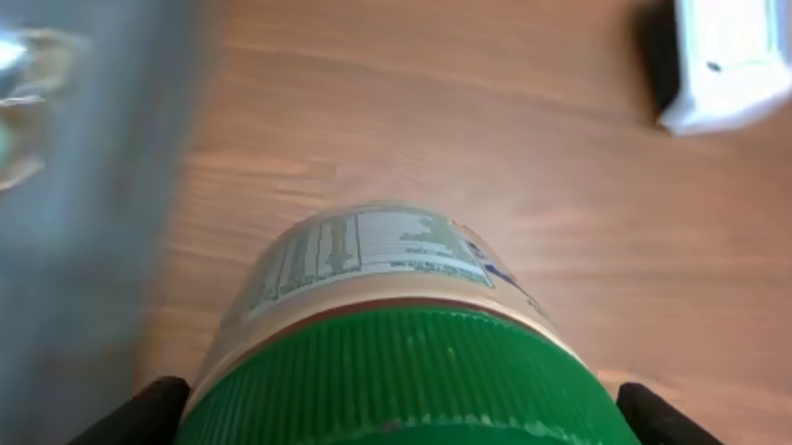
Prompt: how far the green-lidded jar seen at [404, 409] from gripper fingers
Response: roughly 37 mm

